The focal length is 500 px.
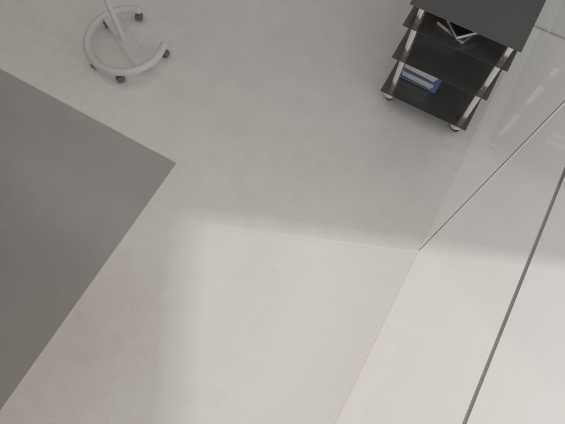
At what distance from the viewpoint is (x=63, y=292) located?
8.95 feet

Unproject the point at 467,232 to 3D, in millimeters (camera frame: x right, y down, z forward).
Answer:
(661, 72, 1772)

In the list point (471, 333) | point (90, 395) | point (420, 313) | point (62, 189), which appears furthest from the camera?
point (62, 189)

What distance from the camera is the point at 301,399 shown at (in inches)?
101

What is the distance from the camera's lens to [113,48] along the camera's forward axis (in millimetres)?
3305

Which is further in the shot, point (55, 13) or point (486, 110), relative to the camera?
point (55, 13)

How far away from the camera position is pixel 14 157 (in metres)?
3.01

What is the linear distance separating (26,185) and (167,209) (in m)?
0.86

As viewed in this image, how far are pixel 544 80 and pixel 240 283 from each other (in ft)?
5.77

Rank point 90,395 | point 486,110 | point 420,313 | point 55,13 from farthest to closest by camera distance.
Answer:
point 55,13 > point 486,110 > point 90,395 > point 420,313

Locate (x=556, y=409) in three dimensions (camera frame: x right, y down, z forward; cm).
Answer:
(35, 25, 64)

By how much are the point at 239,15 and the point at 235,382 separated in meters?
2.39

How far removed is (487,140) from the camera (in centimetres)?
245

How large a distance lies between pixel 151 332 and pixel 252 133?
4.34ft

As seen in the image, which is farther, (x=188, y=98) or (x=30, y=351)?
(x=188, y=98)

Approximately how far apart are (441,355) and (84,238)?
7.24 feet

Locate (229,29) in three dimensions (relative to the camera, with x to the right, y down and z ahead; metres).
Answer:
(-0.36, -1.24, 3.37)

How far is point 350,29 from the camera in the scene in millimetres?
3383

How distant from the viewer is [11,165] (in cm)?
299

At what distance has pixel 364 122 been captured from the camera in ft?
10.3

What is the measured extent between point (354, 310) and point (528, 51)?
1.67 metres

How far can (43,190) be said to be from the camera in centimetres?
294

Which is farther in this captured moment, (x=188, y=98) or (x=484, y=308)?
(x=188, y=98)
